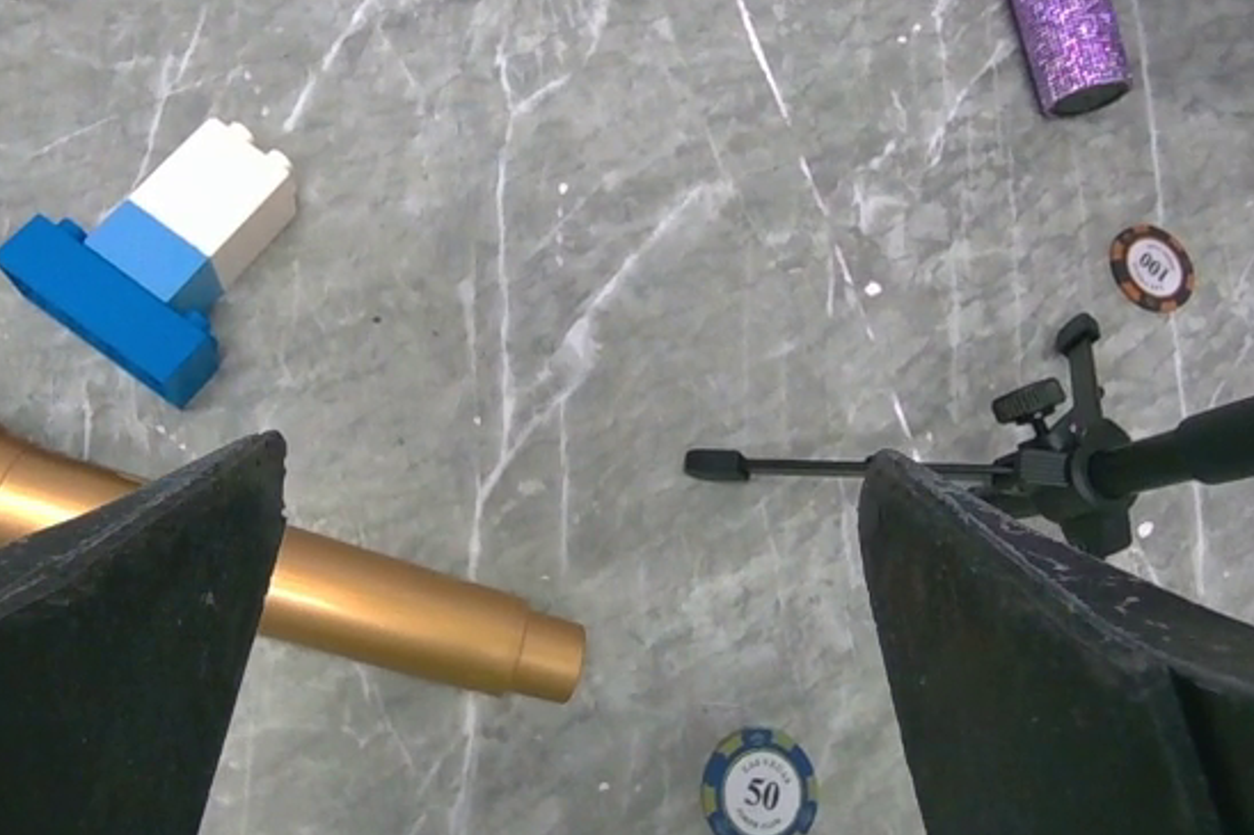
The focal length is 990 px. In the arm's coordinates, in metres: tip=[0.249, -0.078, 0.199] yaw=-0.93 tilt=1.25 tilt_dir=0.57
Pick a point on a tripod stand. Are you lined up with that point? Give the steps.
Tripod stand: at (1074, 476)
Going straight down, the gripper lands at: (470, 585)
Error right in the picture ≈ 0.167 m
Error up in the picture ≈ 0.030 m
Picture right, in the arm's axes = (cos(yaw), sin(yaw)) = (cos(-0.93), sin(-0.93)) = (0.598, -0.802)
Picture up, in the arm's axes = (-sin(yaw), cos(yaw)) = (0.802, 0.598)
Move = error right × picture right + error up × picture up = 0.167 × (0.598, -0.802) + 0.030 × (0.802, 0.598) = (0.124, -0.116) m
New position = tip + move = (0.249, -0.078) + (0.124, -0.116) = (0.373, -0.194) m
Distance to move = √(0.124² + (-0.116)²) = 0.170 m
Lined up (within 0.02 m)? 0.170 ≥ 0.02, so no
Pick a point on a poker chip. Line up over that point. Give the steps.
Poker chip: at (758, 776)
Going straight down, the gripper lands at: (470, 585)
Error right in the picture ≈ 0.101 m
Error up in the picture ≈ -0.055 m
Picture right, in the arm's axes = (cos(yaw), sin(yaw)) = (cos(-0.93), sin(-0.93)) = (0.598, -0.802)
Picture up, in the arm's axes = (-sin(yaw), cos(yaw)) = (0.802, 0.598)
Move = error right × picture right + error up × picture up = 0.101 × (0.598, -0.802) + (-0.055) × (0.802, 0.598) = (0.016, -0.114) m
New position = tip + move = (0.249, -0.078) + (0.016, -0.114) = (0.265, -0.192) m
Distance to move = √(0.016² + (-0.114)²) = 0.115 m
Already lined up (within 0.02 m)? 0.115 ≥ 0.02, so no
